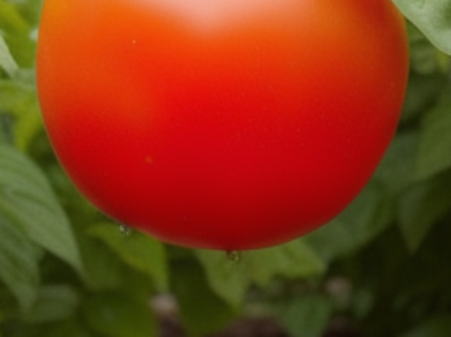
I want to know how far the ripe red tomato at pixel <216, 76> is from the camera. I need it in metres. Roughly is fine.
0.34 metres
